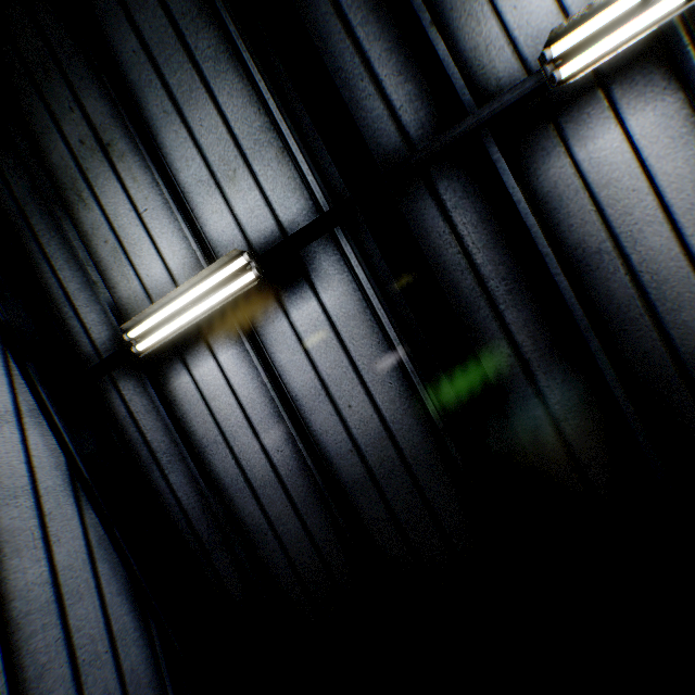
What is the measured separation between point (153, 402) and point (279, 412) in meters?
1.68

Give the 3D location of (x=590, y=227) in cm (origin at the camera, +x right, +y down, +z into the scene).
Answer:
(206, -102, 295)

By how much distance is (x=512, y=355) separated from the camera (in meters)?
3.24

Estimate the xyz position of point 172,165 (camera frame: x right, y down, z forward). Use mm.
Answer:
(-1918, -1989, 3801)

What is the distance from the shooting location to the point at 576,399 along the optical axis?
3162 millimetres

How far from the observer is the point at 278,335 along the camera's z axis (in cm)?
378

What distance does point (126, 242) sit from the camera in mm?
4074

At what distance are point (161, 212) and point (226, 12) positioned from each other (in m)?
2.06

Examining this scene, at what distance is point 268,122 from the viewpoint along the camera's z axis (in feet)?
11.4

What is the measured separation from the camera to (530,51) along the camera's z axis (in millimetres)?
2881

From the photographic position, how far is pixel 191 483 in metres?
4.34

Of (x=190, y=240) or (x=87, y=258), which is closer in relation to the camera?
(x=190, y=240)

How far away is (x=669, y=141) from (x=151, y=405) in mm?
5725

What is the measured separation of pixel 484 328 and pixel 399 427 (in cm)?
130

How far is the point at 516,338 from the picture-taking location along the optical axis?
3.21 m

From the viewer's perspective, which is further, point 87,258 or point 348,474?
point 87,258

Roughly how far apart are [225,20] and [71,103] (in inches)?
82.3

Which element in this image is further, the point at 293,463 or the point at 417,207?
the point at 293,463

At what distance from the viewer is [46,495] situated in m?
3.65

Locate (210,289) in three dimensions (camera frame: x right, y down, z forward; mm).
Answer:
(-1377, -582, 3482)

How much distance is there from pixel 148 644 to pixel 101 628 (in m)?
0.59

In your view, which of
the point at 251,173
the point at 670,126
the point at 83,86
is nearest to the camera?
the point at 670,126

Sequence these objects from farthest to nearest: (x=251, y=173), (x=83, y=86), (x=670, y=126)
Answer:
(x=83, y=86) → (x=251, y=173) → (x=670, y=126)
